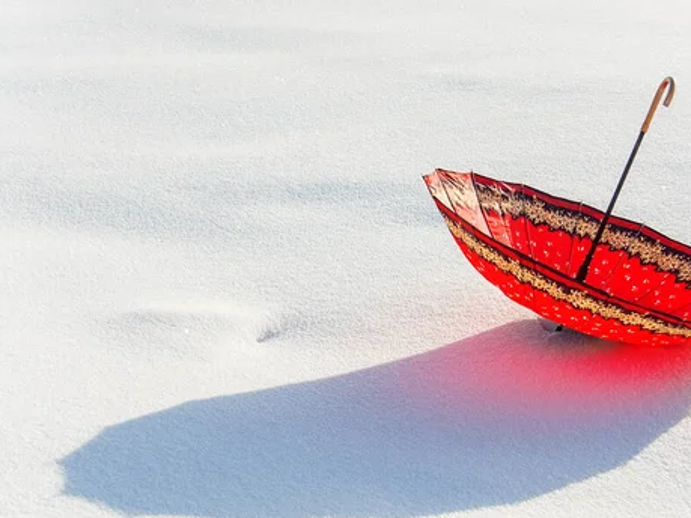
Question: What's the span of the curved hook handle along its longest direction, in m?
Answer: 0.16m

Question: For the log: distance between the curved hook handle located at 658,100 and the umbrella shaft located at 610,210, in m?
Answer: 0.34m

